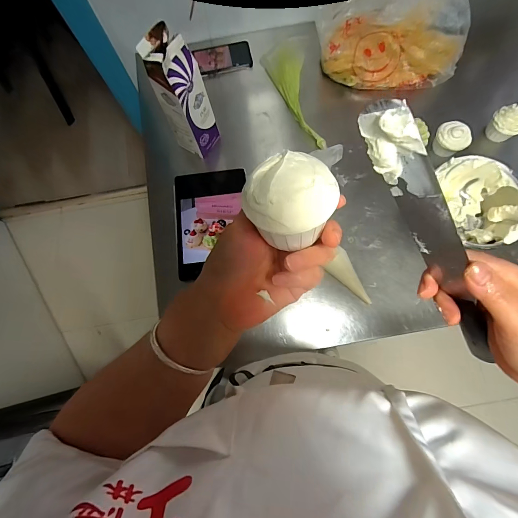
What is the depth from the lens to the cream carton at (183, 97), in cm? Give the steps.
Edge pixels: (152, 26), (208, 153)
Actual span across the line of sight ≈ 25.9 cm
Span in the image = √((208 - 152)² + (153 - 26)²) = 139 px
Focal length ≈ 310 px
Depth = focal length · actual span / span in the image = 310 · 25.9 / 139 = 57.8 cm
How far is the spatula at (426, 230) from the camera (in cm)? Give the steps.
Edge pixels: (369, 106), (494, 361)
Actual span across the line of sight ≈ 20.8 cm
Span in the image = √((494 - 369)² + (361 - 106)²) = 284 px
Depth = focal length · actual span / span in the image = 310 · 20.8 / 284 = 22.7 cm
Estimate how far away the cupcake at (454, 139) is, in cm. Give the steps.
Edge pixels: (433, 140), (472, 140)
Actual span across the line of sight ≈ 8.2 cm
Span in the image = 472 - 433 = 39 px
Depth = focal length · actual span / span in the image = 310 · 8.2 / 39 = 65.2 cm
